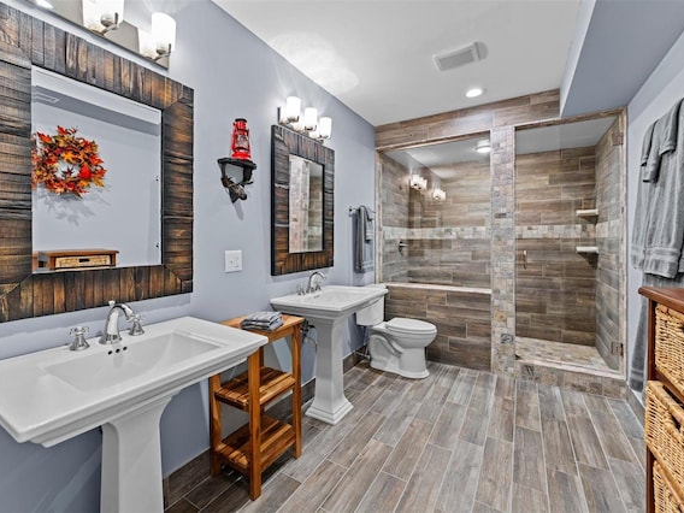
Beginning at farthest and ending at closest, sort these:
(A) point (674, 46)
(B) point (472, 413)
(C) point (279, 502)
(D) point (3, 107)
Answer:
(B) point (472, 413) > (A) point (674, 46) > (C) point (279, 502) > (D) point (3, 107)

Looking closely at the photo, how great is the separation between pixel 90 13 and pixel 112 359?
1303 mm

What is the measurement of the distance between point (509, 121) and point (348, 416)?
2.78 meters

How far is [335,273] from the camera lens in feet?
9.53

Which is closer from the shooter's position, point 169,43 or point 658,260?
point 169,43

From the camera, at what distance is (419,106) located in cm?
310

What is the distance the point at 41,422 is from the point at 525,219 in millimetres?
4232

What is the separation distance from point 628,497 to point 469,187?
295cm

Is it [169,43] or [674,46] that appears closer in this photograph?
[169,43]

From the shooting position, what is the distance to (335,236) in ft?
9.53

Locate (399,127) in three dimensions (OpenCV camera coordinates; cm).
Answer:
(59, -134, 349)

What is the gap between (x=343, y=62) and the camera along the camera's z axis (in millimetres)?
2327

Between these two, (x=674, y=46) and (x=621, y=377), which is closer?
(x=674, y=46)

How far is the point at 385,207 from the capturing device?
12.5ft

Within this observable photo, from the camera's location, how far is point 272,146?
216 centimetres

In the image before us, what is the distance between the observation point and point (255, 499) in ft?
5.05

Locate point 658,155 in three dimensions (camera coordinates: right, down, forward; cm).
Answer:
(159, -51, 177)

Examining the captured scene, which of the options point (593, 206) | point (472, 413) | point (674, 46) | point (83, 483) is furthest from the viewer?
point (593, 206)

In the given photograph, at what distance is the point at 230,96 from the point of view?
6.10ft

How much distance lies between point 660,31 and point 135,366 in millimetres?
2807

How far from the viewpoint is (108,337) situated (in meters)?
1.20

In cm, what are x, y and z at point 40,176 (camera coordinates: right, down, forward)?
(-107, -29, 113)

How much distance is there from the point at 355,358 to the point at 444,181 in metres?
2.30
